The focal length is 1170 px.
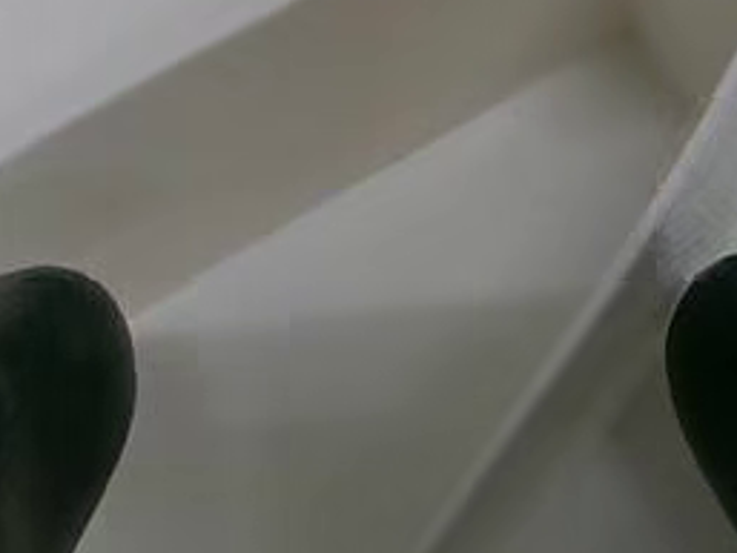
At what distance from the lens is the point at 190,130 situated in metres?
0.111

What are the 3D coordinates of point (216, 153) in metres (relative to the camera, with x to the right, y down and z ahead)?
(-0.015, -0.012, 0.113)

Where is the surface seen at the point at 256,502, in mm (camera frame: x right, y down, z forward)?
(-11, 22, 113)

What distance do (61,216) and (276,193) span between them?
0.022m

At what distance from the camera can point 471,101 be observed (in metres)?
0.117

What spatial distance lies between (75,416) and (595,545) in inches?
1.76

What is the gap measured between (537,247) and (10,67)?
0.067m

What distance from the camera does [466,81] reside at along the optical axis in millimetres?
116

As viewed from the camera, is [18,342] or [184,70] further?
[184,70]

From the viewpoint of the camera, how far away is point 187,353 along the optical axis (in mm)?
121

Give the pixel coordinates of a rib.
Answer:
(319, 161)

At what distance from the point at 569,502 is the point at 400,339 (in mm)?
23

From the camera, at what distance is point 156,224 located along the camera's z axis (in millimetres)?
115

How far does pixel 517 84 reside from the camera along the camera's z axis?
0.117 m

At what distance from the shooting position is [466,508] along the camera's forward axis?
0.104m

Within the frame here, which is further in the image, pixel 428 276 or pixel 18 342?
pixel 428 276

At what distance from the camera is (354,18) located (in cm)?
10.9
